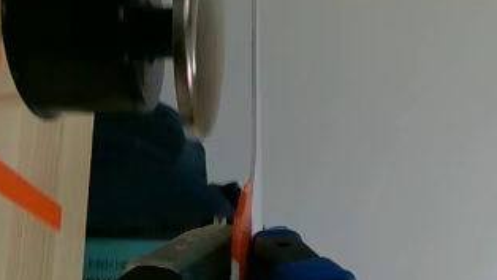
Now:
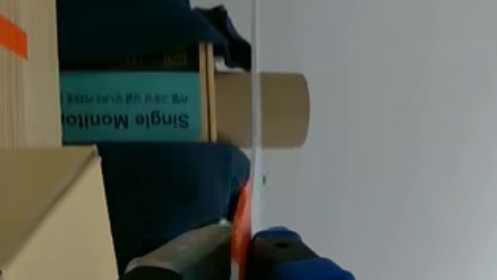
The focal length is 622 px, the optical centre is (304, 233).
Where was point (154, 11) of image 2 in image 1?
[176, 188]
